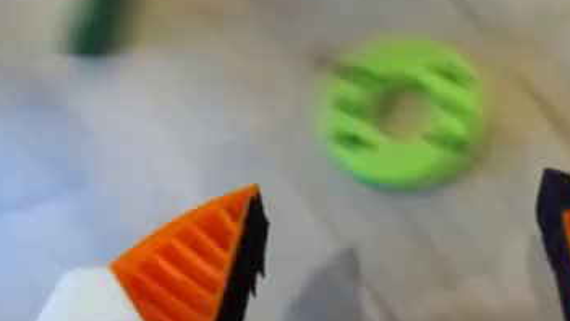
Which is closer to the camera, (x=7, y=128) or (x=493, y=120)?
(x=493, y=120)

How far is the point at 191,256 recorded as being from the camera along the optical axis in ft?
0.595

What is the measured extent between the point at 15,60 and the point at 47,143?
6.1 centimetres

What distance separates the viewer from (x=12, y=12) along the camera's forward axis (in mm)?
420

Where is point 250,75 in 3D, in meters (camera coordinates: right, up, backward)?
(-0.020, 0.052, -0.374)

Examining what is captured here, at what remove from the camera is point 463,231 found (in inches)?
12.75

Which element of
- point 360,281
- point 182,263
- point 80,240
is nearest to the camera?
point 182,263

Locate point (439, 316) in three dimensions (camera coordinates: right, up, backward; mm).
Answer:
(85, -87, -316)

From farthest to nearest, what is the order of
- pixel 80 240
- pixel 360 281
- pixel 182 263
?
pixel 80 240 → pixel 360 281 → pixel 182 263

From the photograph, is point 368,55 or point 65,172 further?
point 65,172

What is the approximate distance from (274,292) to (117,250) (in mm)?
96

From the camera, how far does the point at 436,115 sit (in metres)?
0.329

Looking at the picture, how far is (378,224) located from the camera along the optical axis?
335 mm

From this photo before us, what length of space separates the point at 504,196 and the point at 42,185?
27.3 centimetres

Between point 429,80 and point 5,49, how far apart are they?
0.269m

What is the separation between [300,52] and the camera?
1.216 ft

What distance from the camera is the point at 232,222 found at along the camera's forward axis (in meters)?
0.190

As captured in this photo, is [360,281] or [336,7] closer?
[360,281]

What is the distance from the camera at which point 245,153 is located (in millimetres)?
362

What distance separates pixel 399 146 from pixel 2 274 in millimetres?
243

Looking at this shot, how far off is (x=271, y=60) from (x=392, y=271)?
14.8 cm

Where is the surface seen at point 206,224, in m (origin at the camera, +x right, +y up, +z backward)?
(-0.024, -0.020, -0.190)

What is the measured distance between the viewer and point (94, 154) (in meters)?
0.382
